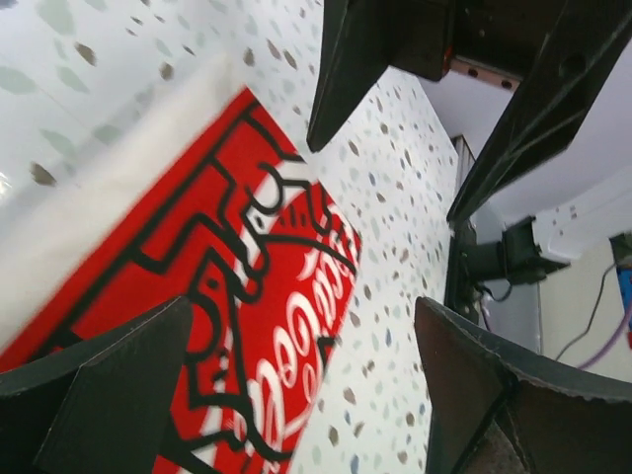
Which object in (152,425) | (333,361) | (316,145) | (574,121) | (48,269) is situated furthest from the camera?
(333,361)

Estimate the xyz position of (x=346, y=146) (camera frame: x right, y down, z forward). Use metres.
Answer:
(0.027, -0.106, 0.436)

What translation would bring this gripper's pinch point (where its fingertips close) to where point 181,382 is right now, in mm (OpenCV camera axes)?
(-66, 50, 52)

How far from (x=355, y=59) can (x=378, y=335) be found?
289mm

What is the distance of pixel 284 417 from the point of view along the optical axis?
0.857 ft

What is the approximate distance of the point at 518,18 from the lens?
171mm

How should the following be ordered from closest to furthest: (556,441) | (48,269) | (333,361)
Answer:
1. (556,441)
2. (48,269)
3. (333,361)

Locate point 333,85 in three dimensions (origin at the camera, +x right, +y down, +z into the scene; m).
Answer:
(0.006, -0.084, 0.209)

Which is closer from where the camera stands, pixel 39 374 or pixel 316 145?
pixel 39 374

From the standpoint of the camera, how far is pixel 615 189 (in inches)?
16.62

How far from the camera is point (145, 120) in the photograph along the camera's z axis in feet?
0.81

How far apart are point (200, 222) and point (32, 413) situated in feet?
0.57

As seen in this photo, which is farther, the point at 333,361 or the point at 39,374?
the point at 333,361

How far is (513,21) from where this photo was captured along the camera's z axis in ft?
0.57

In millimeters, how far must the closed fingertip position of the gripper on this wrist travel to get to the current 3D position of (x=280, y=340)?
123

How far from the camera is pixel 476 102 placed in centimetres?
72.1

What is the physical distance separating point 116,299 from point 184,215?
0.06 m

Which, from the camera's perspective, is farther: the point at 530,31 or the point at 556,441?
the point at 530,31

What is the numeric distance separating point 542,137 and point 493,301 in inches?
24.27

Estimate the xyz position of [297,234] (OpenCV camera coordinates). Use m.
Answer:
(-0.019, -0.004, 0.301)

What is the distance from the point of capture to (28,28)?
8.01 inches

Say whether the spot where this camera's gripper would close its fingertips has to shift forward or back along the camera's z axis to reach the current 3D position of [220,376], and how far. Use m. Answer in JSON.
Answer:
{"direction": "forward", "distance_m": 0.073}

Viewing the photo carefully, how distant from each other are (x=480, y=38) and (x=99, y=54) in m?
0.22

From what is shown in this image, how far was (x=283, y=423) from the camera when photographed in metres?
0.26

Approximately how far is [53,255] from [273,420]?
163 millimetres

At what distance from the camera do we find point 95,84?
22.5 cm

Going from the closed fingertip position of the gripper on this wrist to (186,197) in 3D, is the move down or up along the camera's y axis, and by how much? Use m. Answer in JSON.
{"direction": "up", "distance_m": 0.050}
